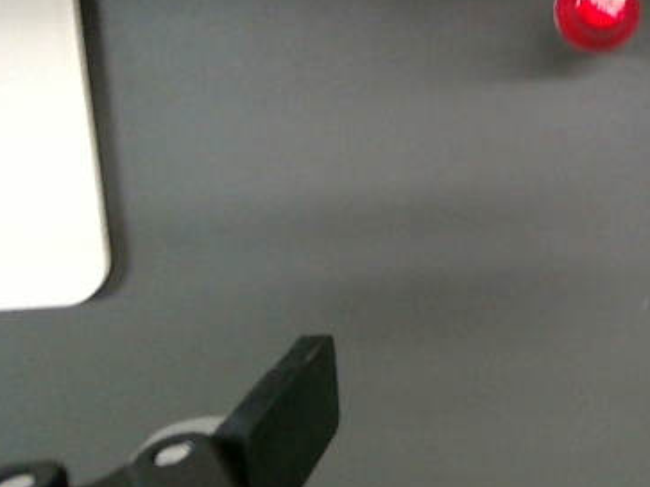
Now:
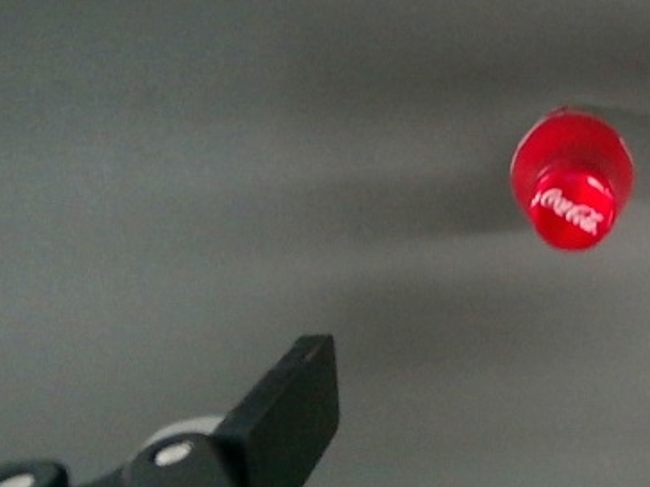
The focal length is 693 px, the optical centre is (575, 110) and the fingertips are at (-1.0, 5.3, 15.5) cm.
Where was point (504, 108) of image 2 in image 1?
out of view
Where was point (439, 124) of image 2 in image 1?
out of view
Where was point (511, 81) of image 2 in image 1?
out of view
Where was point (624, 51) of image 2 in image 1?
out of view
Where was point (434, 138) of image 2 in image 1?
[484, 10]
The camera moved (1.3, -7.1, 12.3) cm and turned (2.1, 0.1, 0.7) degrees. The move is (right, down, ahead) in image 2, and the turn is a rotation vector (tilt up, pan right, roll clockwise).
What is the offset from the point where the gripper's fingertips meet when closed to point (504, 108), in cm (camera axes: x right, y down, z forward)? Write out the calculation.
Match in image 1: out of view, so can't triangulate
Estimated depth ≈ 39.3 cm
Right of the camera = (x − centre x) × depth / focal length = (504 − 575) × 39.3 / 693 = -4.0 cm
Down from the camera = (y − centre y) × depth / focal length = (108 − 110) × 39.3 / 693 = -0.1 cm
Offset = (right, down, depth) − fingertips = (-4.0, -0.1, 39.3) − (-1.0, 5.3, 15.5) = (-3.0, -5.4, 23.8) cm
Would closing now pinch that exact spot? no
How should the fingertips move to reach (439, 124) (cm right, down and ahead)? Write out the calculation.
Match in image 1: out of view, so can't triangulate
Estimated depth ≈ 39.3 cm
Right of the camera = (x − centre x) × depth / focal length = (439 − 575) × 39.3 / 693 = -7.7 cm
Down from the camera = (y − centre y) × depth / focal length = (124 − 110) × 39.3 / 693 = 0.8 cm
Offset = (right, down, depth) − fingertips = (-7.7, 0.8, 39.3) − (-1.0, 5.3, 15.5) = (-6.7, -4.5, 23.8) cm
Would closing now pinch that exact spot? no
